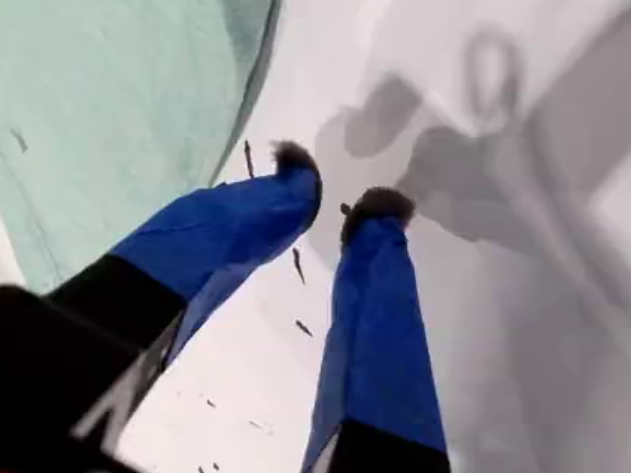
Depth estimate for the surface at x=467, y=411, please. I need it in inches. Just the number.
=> 7.2
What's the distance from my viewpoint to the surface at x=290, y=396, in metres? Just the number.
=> 0.225
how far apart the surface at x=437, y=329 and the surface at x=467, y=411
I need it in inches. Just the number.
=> 0.9
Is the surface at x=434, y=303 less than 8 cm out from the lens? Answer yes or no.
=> No
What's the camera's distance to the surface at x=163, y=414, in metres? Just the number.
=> 0.277
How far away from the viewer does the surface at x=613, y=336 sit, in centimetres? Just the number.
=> 15.4
